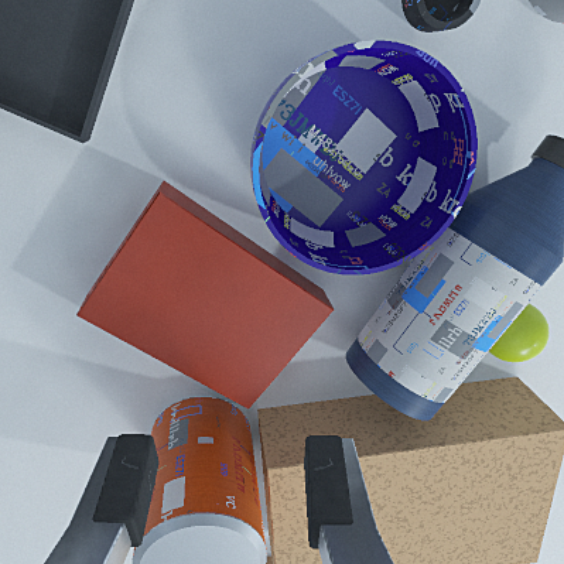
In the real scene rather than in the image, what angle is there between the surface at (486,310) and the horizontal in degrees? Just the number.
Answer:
6
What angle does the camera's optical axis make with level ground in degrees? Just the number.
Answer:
65
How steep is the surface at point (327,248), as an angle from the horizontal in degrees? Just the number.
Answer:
81
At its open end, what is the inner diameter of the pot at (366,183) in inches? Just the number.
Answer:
4.3
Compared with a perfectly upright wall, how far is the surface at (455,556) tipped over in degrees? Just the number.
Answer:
90
